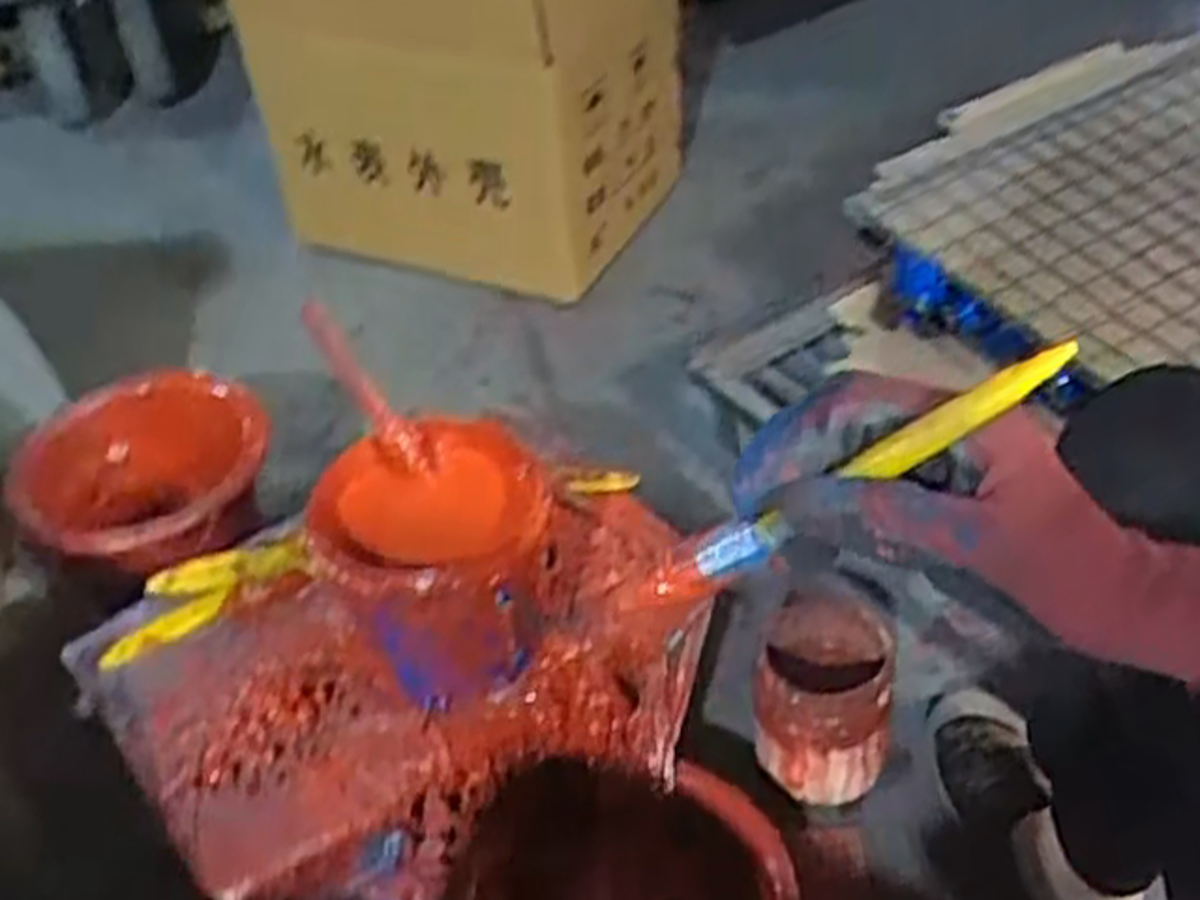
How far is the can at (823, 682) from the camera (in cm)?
96.4
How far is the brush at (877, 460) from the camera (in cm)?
43.3
